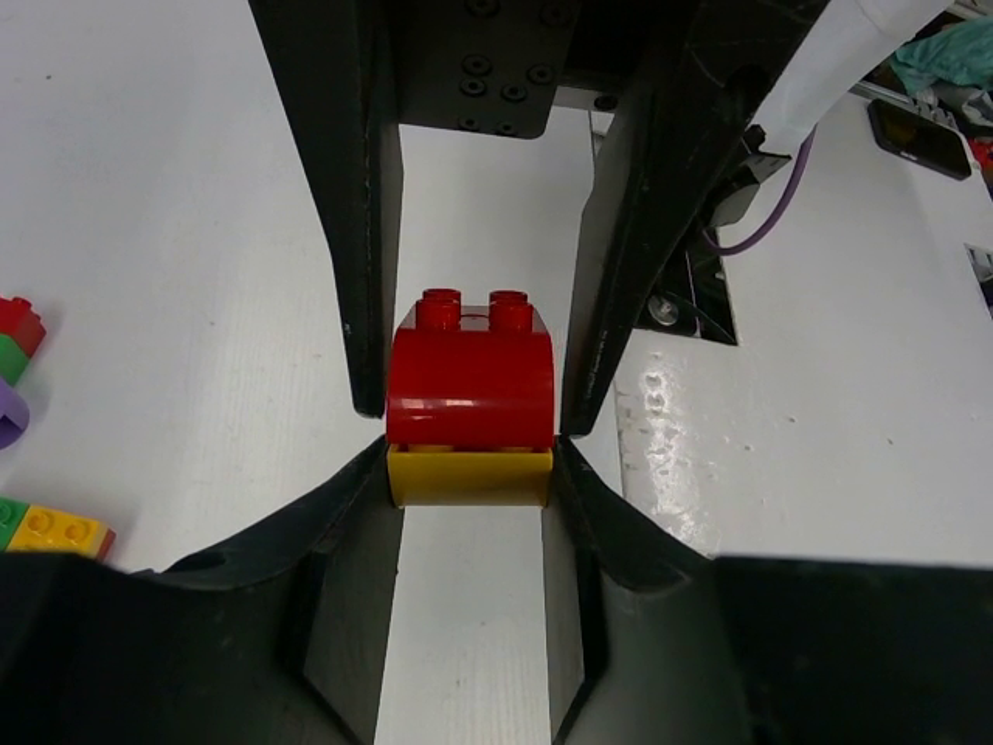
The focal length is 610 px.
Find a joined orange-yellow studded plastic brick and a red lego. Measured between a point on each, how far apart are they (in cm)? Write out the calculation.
Joined orange-yellow studded plastic brick: at (429, 474), depth ~ 11.8 cm
Red lego: at (470, 387), depth ~ 11.7 cm
Difference in the image plane ~ 1.9 cm
Depth difference = 11.8 - 11.7 = 0.1 cm
Total distance = sqrt(difference in the image plane**2 + depth difference**2) = sqrt(1.9**2 + 0.1**2) = 1.9 cm
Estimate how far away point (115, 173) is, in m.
0.396
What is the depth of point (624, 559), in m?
0.077
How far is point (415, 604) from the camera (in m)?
0.359
